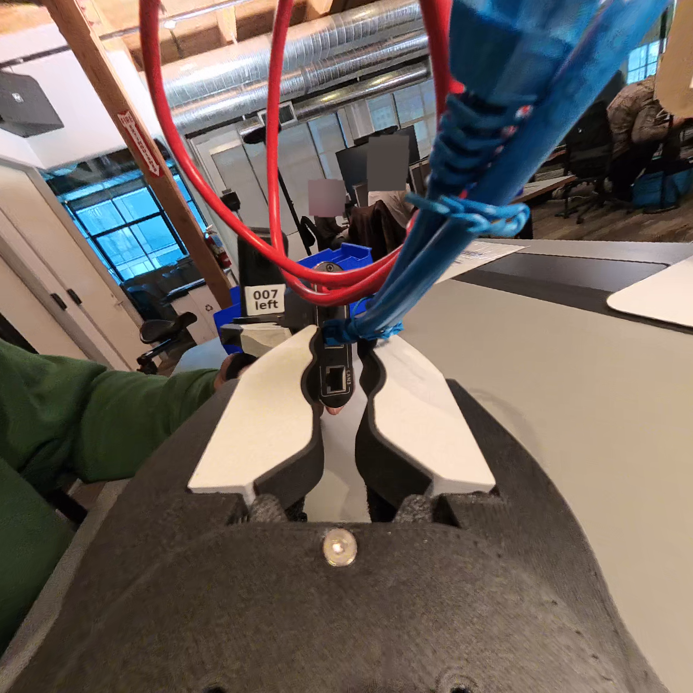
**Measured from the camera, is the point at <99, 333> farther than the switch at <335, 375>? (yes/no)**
Yes.

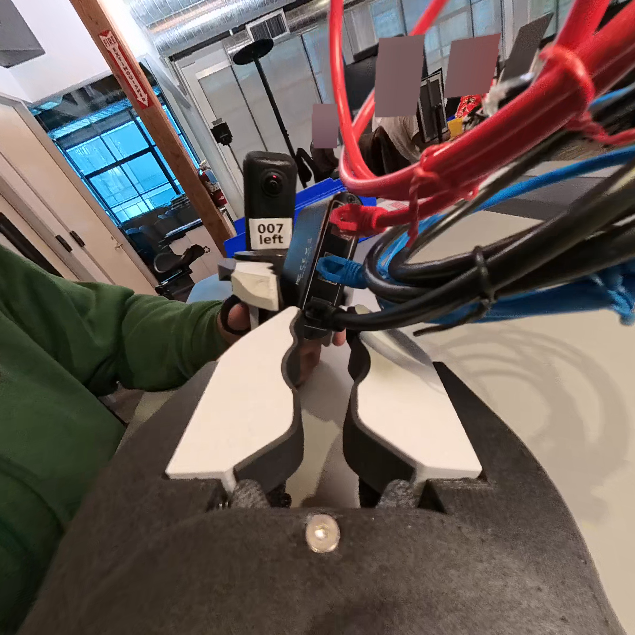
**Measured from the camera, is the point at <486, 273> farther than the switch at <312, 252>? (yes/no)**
No.

